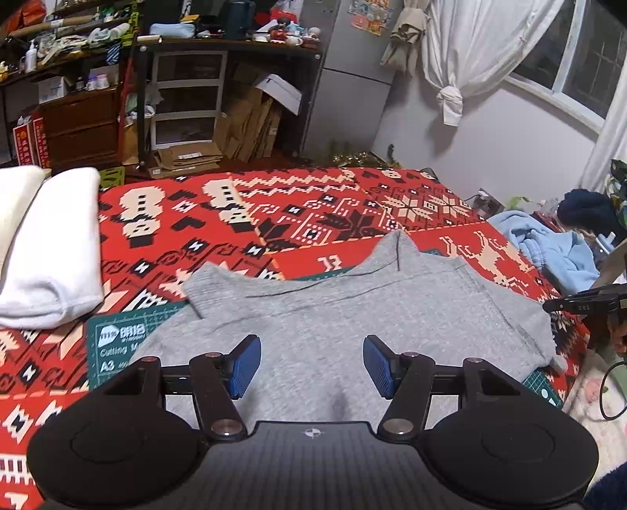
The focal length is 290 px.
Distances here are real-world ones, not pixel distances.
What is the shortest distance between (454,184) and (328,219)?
137.8 centimetres

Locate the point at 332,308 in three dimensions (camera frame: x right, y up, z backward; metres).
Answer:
(0.019, -0.034, -0.286)

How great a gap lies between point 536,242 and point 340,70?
1.445 metres

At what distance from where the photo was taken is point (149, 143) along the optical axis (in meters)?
1.469

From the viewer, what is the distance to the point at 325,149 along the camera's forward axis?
5.603 feet

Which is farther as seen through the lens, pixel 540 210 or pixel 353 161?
pixel 353 161

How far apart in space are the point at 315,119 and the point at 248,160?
1.549ft

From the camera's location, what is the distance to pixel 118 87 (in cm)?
105.1

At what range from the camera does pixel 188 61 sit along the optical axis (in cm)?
129.4

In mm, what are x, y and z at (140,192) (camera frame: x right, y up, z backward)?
(-264, 123, -376)

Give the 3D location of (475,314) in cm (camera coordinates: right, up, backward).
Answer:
(20.5, -5.1, -32.6)

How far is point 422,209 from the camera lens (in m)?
0.517

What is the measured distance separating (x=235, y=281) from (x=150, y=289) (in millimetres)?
92

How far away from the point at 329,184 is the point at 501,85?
1315mm

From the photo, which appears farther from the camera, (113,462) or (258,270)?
(258,270)

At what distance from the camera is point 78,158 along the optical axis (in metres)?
1.159

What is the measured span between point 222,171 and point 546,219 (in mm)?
1566

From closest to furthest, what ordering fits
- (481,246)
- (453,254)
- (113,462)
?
(113,462) < (453,254) < (481,246)

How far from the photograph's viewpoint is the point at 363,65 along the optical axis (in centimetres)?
139.5

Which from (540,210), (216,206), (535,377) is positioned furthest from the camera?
(540,210)

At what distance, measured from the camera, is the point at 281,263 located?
33.3 cm

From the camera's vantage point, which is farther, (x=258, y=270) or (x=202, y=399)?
(x=258, y=270)

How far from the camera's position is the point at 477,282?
0.370m
